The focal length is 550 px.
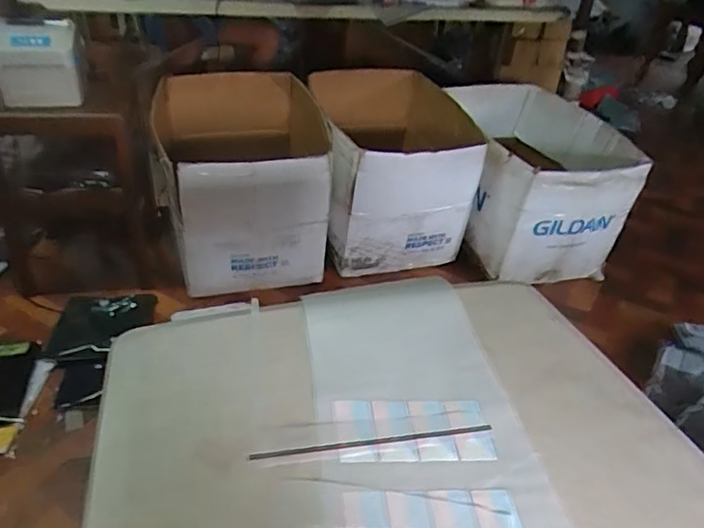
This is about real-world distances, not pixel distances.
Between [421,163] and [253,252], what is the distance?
52.0 centimetres

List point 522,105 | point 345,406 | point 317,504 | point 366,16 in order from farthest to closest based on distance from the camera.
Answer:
point 522,105
point 366,16
point 345,406
point 317,504

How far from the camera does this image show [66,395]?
47.45 inches

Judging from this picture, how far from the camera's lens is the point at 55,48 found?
116.3cm

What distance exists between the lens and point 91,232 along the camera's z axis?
1698 millimetres

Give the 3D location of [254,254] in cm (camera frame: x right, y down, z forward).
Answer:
(-27.1, -2.7, 151.5)

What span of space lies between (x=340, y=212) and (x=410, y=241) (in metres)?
0.25

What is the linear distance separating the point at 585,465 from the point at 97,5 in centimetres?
146.6

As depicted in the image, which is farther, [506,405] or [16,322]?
[16,322]

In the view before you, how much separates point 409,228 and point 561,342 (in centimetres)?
110.2

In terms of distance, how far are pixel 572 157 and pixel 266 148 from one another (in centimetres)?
106.2

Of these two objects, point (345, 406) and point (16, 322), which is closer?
point (345, 406)

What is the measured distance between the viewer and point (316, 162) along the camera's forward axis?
139.5cm

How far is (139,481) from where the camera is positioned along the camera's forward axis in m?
0.39

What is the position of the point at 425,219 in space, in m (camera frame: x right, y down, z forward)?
(0.217, -0.133, 1.627)

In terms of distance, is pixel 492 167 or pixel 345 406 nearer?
pixel 345 406

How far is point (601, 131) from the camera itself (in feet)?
5.98

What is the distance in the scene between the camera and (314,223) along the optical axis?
151.6 centimetres

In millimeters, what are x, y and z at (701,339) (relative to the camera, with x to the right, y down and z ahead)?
(963, 208, 1530)

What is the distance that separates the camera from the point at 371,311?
0.57 metres

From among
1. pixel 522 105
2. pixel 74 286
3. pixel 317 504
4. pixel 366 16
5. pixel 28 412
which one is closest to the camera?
pixel 317 504

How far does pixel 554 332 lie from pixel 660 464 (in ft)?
0.51

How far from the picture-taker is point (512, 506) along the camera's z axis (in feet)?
1.32
